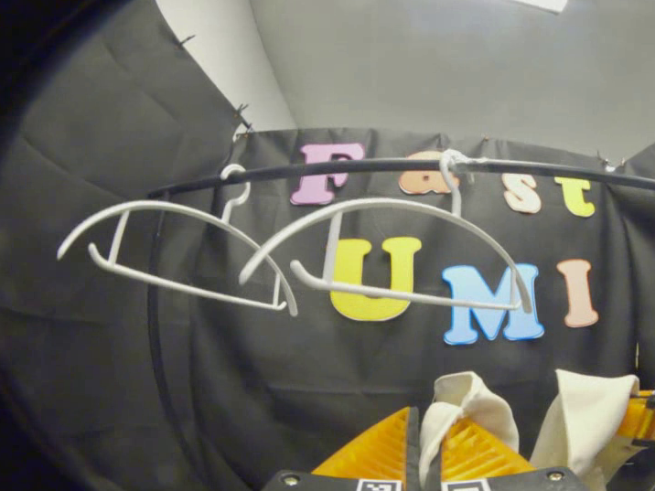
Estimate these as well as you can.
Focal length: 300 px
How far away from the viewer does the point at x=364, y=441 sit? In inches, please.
I'd estimate 3.8 in.
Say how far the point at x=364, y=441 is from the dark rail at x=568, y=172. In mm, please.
Approximately 390 mm.
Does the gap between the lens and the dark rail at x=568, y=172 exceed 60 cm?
No
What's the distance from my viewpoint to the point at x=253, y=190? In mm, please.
Its depth is about 1181 mm.
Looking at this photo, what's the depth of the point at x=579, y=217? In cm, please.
That's 93.0 cm.
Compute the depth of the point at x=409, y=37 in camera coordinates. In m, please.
Approximately 1.581 m.
